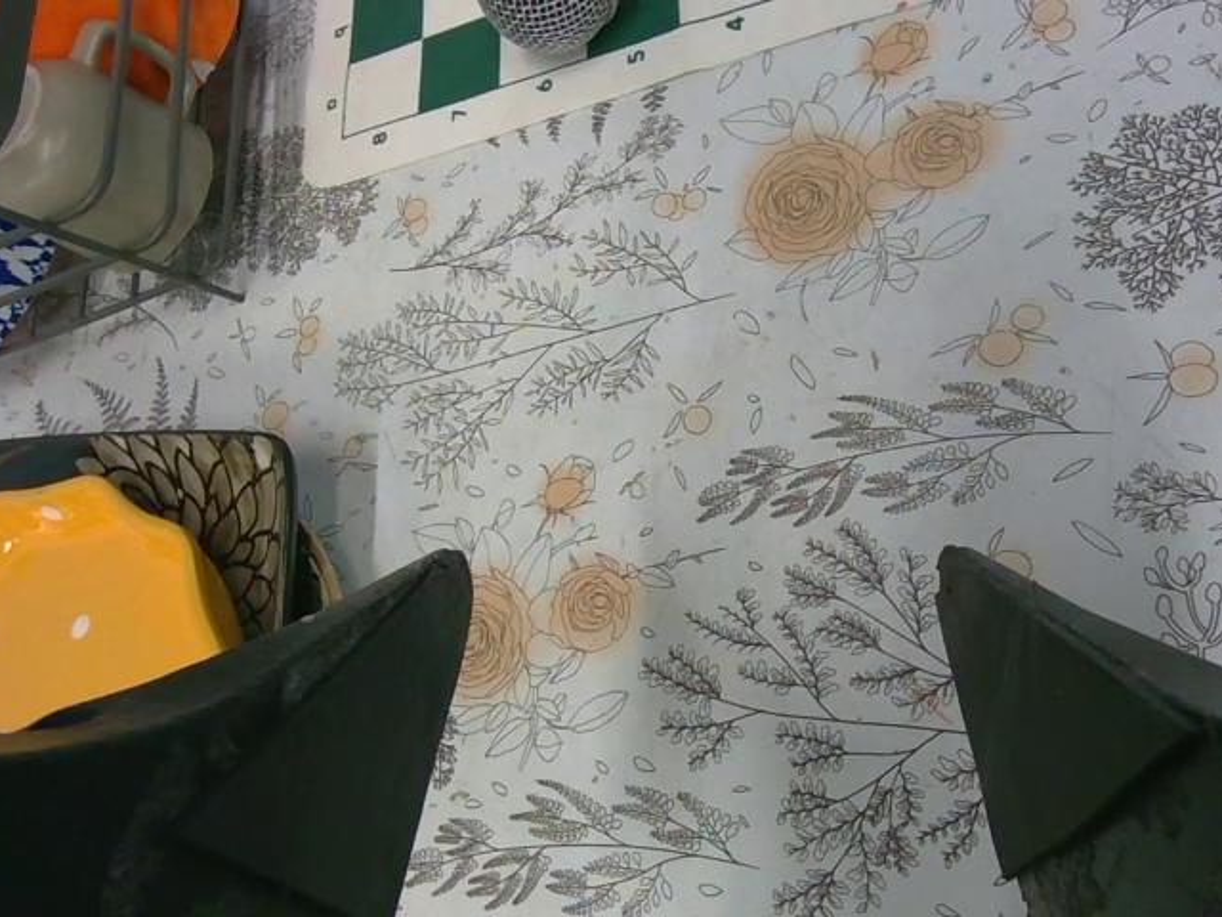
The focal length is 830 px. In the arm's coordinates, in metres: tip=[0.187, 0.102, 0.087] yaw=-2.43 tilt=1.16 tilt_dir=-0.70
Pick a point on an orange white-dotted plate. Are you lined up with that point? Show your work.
Orange white-dotted plate: at (42, 593)
Going straight down, the gripper lands at: (812, 609)
Error right in the image ≈ -0.254 m
Error up in the image ≈ 0.008 m
Image right, in the arm's axes = (cos(yaw), sin(yaw)) = (cos(-2.43), sin(-2.43)) = (-0.757, -0.653)
Image up, in the arm's axes = (-sin(yaw), cos(yaw)) = (0.653, -0.757)
Move = error right * image right + error up * image up = -0.254 * (-0.757, -0.653) + 0.008 * (0.653, -0.757) = (0.198, 0.160) m
Target = tip + move = (0.187, 0.102) + (0.198, 0.160) = (0.385, 0.262) m
Distance to move = sqrt(0.198^2 + 0.160^2) = 0.255 m
Lined up (within 0.02 m)? 0.255 >= 0.02, so no
